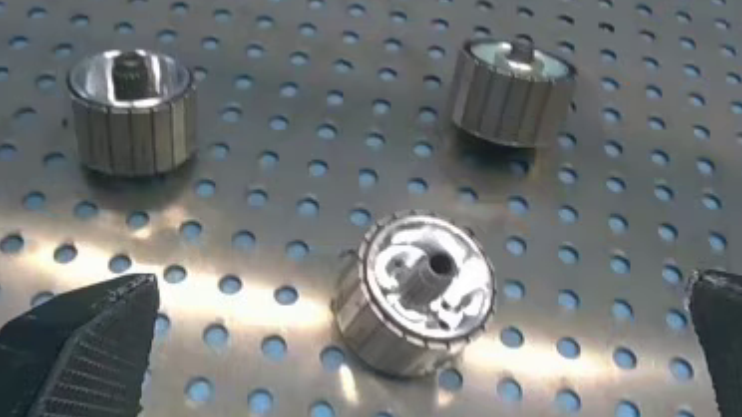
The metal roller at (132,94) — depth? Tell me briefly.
The range from the camera to the metal roller at (132,94) is 22.7 cm.
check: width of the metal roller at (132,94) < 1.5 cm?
No
